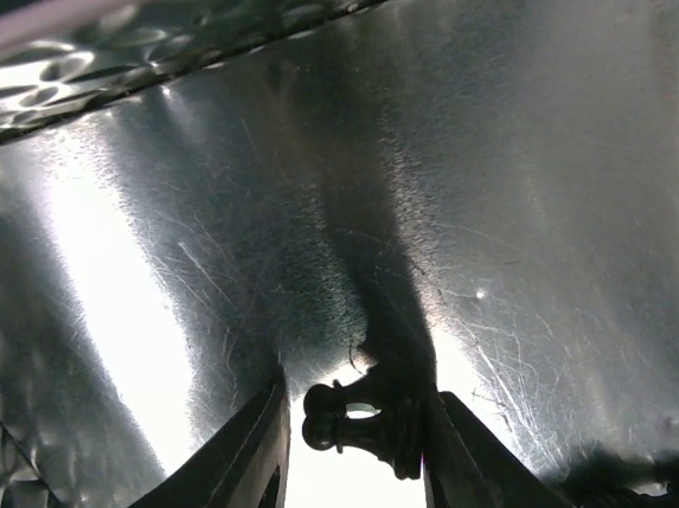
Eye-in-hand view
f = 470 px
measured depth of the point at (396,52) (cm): 8
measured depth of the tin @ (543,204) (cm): 9
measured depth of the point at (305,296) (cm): 9
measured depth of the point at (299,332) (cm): 9
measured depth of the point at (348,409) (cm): 9
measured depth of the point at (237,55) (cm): 8
